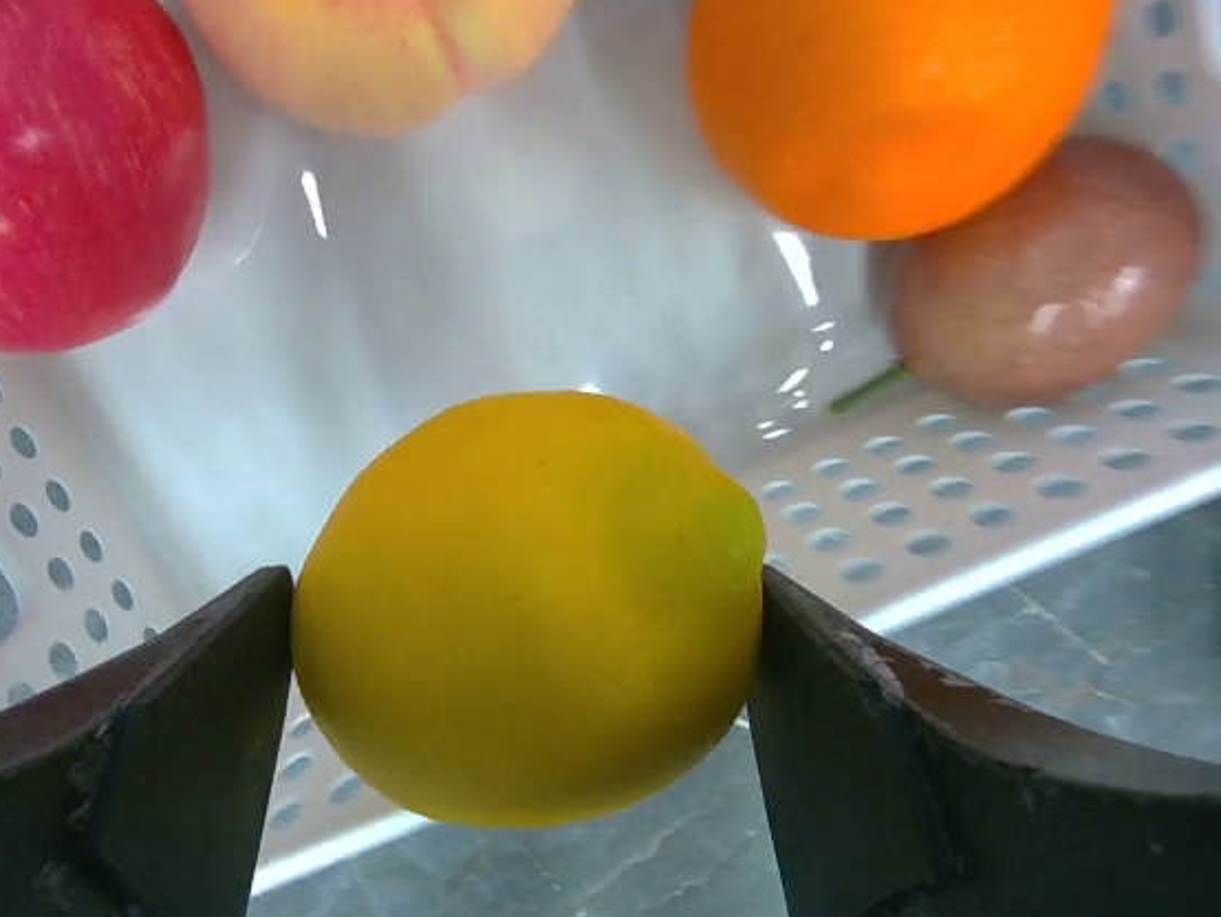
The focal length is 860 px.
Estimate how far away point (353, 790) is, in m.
0.18
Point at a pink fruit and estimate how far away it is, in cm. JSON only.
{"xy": [9, 111], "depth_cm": 13.3}
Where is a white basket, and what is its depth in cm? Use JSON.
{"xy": [547, 239], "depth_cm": 21.7}
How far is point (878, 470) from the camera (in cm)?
20.9
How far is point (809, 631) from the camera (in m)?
0.11
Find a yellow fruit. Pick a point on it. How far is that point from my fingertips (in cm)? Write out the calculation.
Where the fingertips would meet: at (515, 579), depth ≈ 14.9 cm
Yellow fruit: at (527, 618), depth ≈ 11.4 cm
Forward = object depth - fingertip depth = 11.4 - 14.9 = -3.5 cm
Right of the fingertips ≈ 0.2 cm
Down from the fingertips ≈ 0.1 cm
Distance = √(forward² + right² + down²) = √((-3.5)² + 0.2² + 0.1²) = 3.5 cm
